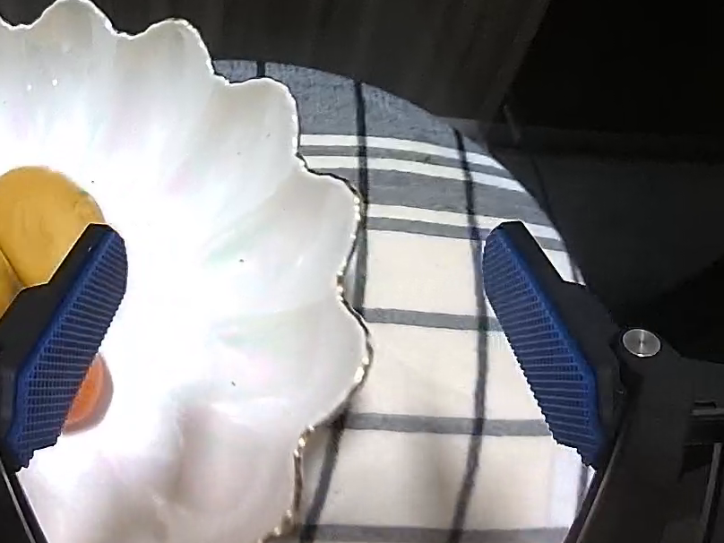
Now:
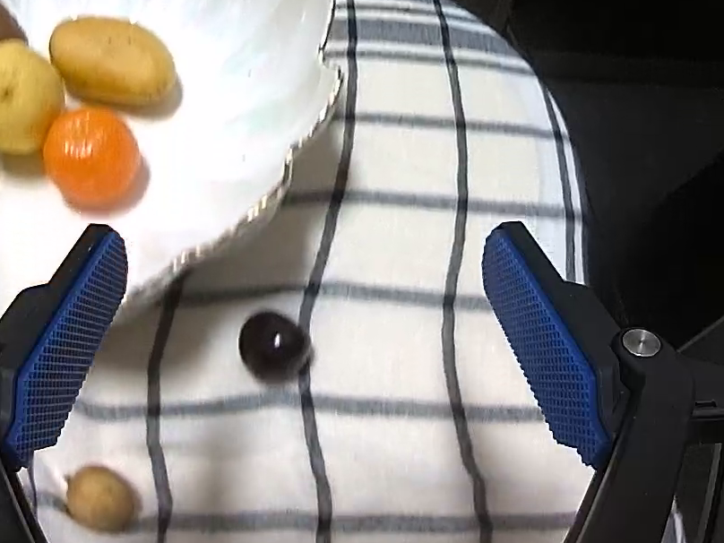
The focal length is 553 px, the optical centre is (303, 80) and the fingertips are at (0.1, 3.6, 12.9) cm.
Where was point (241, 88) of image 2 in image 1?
[230, 281]
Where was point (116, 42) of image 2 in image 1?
[75, 224]
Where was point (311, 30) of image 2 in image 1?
[329, 243]
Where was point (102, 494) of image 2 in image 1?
out of view
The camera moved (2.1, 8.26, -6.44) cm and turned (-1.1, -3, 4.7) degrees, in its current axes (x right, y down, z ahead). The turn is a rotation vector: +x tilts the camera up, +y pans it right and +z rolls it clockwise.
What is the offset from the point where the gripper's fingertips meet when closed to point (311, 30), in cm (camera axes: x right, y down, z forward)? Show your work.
Match in image 1: (329, 243)
Lens distortion: small
Without the rotation = (329, 243) rotated by (1.1, 3, -4.7) degrees = (371, 228)
Parallax in y = 228 - 30 = 198 px
Pixels from centre = 228 - 80 = 148 px
Depth = (focal length * move down - pixels from centre * move ahead) / parallax = (553 * 8.26 - 148 * (-6.44)) / 198 = (4567.78 - (-953.12)) / 198 = 5520.9 / 198 = 27.9 cm
Right of the camera = (x - centre x) * depth / focal length = (311 - 303) * 27.9 / 553 = 0.4 cm
Down from the camera = (y - centre y) * depth / focal length = (30 - 80) * 27.9 / 553 = -2.5 cm
Offset = (right, down, depth) - fingertips = (0.4, -2.5, 27.9) - (0.1, 3.6, 12.9) = (0.3, -6.1, 15.0) cm
Is that point where the fingertips would close? no
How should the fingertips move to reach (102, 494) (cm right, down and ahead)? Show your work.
Match in image 1: out of view, so can't triangulate
Depth by eye: about 14.4 cm
Right of the camera: about -7.0 cm
Down from the camera: about 14.5 cm
Offset = (right, down, depth) - fingertips = (-7.0, 14.5, 14.4) - (0.1, 3.6, 12.9) = (-7.1, 10.9, 1.5) cm
Is that point where the fingertips would close? no
